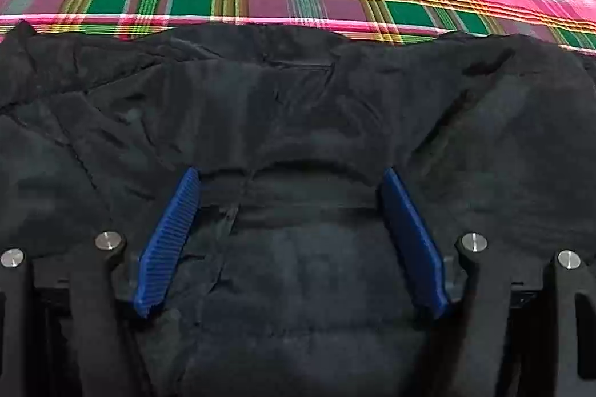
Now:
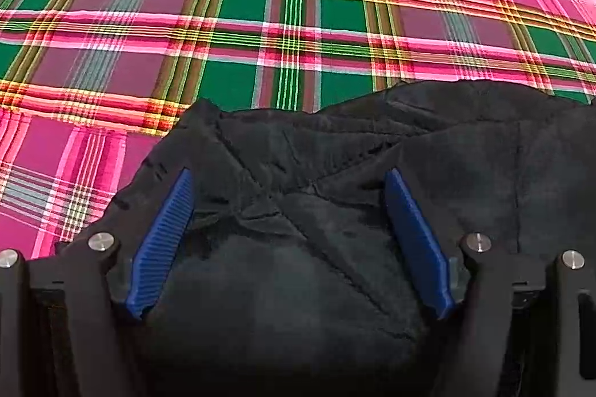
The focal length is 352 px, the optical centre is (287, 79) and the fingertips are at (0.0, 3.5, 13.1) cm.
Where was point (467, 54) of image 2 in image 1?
[309, 27]
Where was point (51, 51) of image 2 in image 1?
out of view
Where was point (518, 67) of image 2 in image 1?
[367, 36]
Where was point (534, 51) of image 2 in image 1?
[390, 22]
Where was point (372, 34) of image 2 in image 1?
[215, 17]
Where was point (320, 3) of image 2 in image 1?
out of view
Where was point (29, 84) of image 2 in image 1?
out of view
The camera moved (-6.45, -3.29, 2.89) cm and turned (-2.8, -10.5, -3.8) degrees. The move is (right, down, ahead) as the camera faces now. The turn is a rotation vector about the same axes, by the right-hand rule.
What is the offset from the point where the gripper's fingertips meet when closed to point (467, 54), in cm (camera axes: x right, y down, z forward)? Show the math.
Match in image 1: (309, 27)
Lens distortion: too large to triangulate
Estimated depth: about 24.2 cm
Right of the camera: about 13.7 cm
Down from the camera: about -1.9 cm
From the fingertips = (right, down, depth) - fingertips = (13.7, -1.9, 24.2) - (0.0, 3.5, 13.1) = (13.7, -5.4, 11.1) cm
Would closing now pinch that exact spot? no
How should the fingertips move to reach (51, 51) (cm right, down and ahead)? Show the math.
Match in image 1: out of view, so can't triangulate
Estimated depth: about 22.1 cm
Right of the camera: about -17.8 cm
Down from the camera: about -2.1 cm
From the fingertips = (right, down, depth) - fingertips = (-17.8, -2.1, 22.1) - (0.0, 3.5, 13.1) = (-17.8, -5.6, 9.0) cm
Would closing now pinch that exact spot? no
